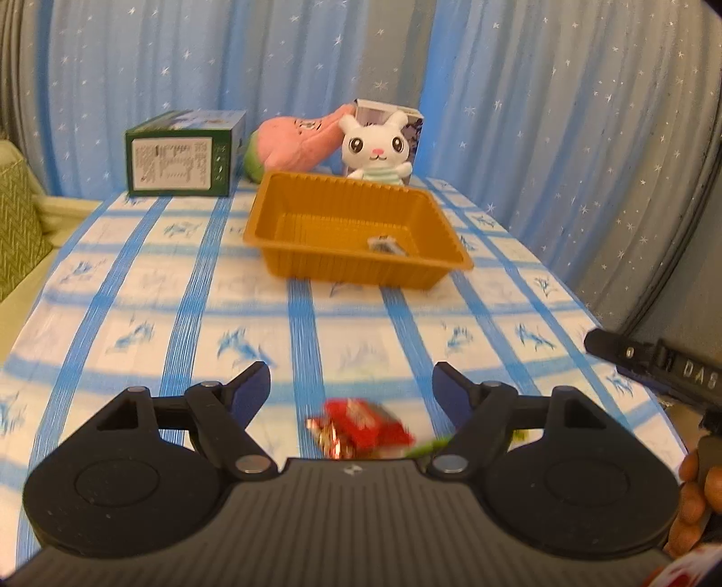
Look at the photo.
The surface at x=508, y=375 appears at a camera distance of 33.8 centimeters.
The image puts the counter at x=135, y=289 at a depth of 33.8 centimeters.
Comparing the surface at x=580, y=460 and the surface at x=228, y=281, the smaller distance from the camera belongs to the surface at x=580, y=460.
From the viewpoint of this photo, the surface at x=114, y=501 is 4.0 centimeters away.
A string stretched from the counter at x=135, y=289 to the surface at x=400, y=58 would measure 73.6 centimeters.
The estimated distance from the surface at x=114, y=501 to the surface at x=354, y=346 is 30.6 centimeters.
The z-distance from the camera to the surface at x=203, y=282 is 37.5 centimeters.
